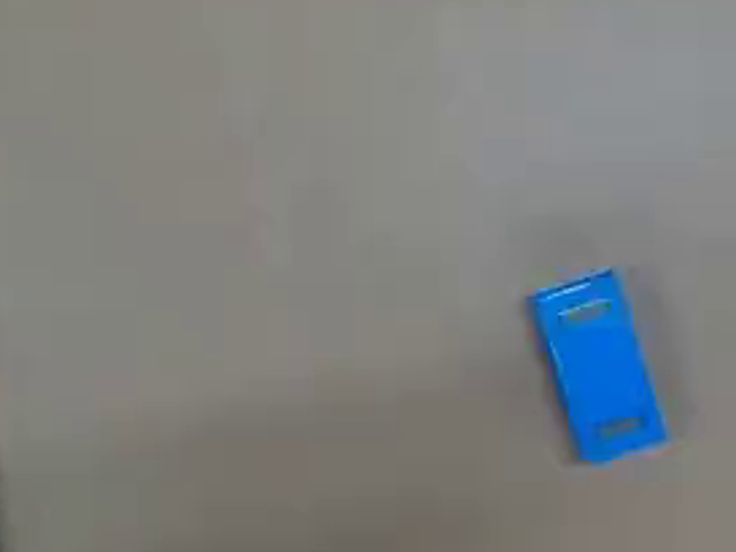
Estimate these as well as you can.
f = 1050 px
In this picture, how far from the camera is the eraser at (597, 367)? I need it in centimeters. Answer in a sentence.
From the viewpoint of this photo, the eraser at (597, 367) is 61.0 cm away.

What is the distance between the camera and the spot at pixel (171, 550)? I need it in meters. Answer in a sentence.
Looking through the camera, the spot at pixel (171, 550) is about 0.684 m away.

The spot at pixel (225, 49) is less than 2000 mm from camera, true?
yes

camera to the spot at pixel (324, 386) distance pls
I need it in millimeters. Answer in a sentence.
From the lens, the spot at pixel (324, 386) is about 665 mm away.

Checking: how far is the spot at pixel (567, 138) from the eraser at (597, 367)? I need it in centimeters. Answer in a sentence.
Measured point to point, the spot at pixel (567, 138) and the eraser at (597, 367) are 14.2 cm apart.

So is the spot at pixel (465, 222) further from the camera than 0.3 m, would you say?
yes

